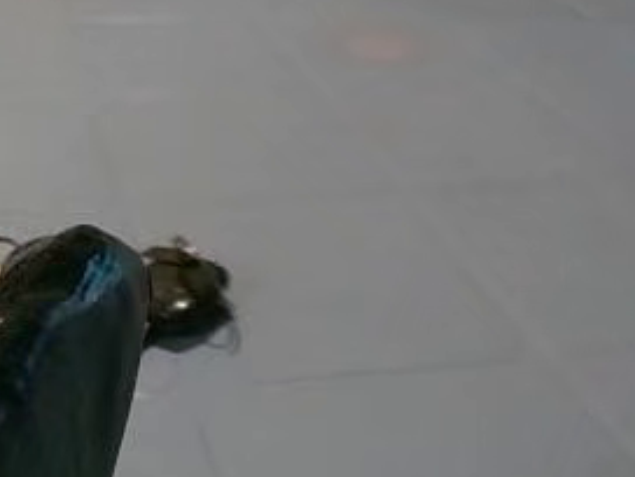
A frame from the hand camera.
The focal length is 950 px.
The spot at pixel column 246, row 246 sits 0.36 m from the camera.
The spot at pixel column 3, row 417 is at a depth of 0.07 m.
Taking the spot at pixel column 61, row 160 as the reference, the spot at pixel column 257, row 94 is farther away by 0.07 m.
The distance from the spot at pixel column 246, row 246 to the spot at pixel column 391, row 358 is 0.08 m.
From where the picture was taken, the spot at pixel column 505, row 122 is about 0.47 m away.
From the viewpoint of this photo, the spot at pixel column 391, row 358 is 0.31 m away.
